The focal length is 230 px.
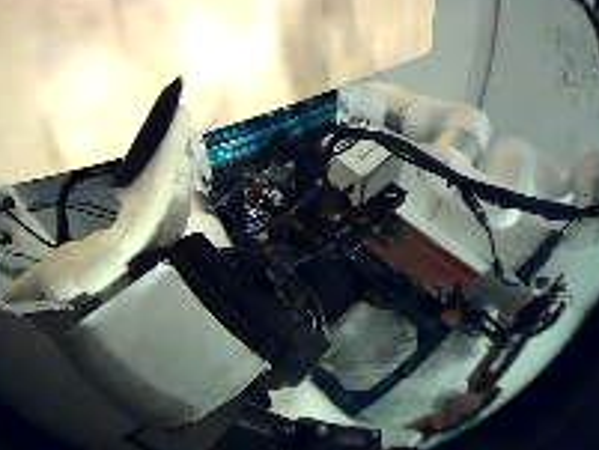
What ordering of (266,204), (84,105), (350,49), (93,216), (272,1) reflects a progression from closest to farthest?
(84,105) → (272,1) → (350,49) → (93,216) → (266,204)

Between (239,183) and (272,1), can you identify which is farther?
(239,183)

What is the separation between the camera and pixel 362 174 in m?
1.213

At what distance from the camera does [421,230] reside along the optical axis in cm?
165.0

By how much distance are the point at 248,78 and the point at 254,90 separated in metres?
0.023

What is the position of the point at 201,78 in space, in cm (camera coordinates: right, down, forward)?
(-12.6, -17.2, 22.8)

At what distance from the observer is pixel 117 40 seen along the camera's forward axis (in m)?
0.135

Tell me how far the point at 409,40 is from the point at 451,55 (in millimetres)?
639

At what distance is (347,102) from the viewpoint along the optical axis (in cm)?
47.6

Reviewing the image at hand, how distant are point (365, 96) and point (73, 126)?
1.741ft

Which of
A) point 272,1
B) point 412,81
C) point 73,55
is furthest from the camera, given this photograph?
point 412,81

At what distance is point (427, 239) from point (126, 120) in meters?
1.803

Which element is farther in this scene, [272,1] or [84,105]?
[272,1]

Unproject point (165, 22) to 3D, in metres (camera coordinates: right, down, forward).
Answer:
(-0.150, -0.202, 0.147)

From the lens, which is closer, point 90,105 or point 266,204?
point 90,105

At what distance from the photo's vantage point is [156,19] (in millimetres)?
139

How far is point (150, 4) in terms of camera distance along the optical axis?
0.122 m

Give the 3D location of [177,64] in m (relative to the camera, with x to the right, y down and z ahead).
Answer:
(-0.148, -0.174, 0.195)

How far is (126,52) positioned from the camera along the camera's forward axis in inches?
5.96

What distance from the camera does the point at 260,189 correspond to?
654 mm

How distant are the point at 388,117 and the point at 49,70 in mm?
565

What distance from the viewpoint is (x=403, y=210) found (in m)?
1.733

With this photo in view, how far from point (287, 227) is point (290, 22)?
0.647 meters
